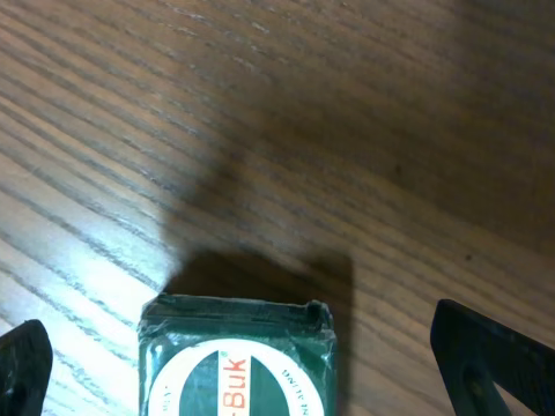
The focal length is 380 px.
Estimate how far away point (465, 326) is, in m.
0.081
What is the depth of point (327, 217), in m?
0.131
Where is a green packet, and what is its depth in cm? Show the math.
Position in the image: (238, 353)
Edge pixels: (140, 355), (334, 355)
Span in pixels = 334 - 140 = 194 px
Physical span: about 6.0 cm
Depth = focal length * physical span / span in pixels = 380 * 6.0 / 194 = 11.8 cm
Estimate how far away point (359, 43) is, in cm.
12.1
